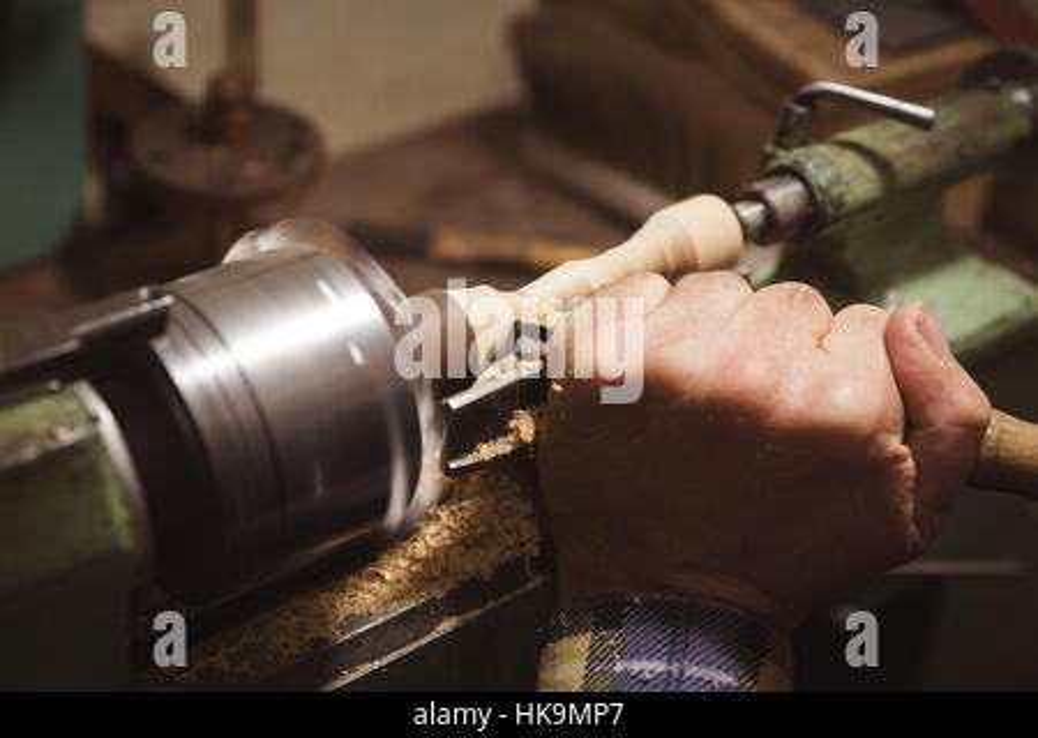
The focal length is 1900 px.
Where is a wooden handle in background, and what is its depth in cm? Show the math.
Pixel: (637, 254)
Opposite edges: (469, 321), (736, 220)
Apparent size = √((736 − 469)² + (321 − 220)²) = 285 px
Real size ≈ 12.3 cm
Distance from the camera = focal length × real size / apparent size = 1900 × 12.3 / 285 = 82.0 cm
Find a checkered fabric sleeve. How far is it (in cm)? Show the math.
Pixel: (660, 649)
Opposite edges: (547, 644), (790, 653)
Apparent size = √((790 − 547)² + (653 − 644)²) = 243 px
Real size ≈ 9.3 cm
Distance from the camera = focal length × real size / apparent size = 1900 × 9.3 / 243 = 72.7 cm
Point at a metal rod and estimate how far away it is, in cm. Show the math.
Pixel: (868, 102)
Opposite edges: (801, 88), (935, 118)
Apparent size = √((935 − 801)² + (118 − 88)²) = 137 px
Real size ≈ 6.3 cm
Distance from the camera = focal length × real size / apparent size = 1900 × 6.3 / 137 = 87.4 cm
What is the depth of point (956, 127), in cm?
93.1
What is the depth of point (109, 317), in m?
0.669
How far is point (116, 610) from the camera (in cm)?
67.9
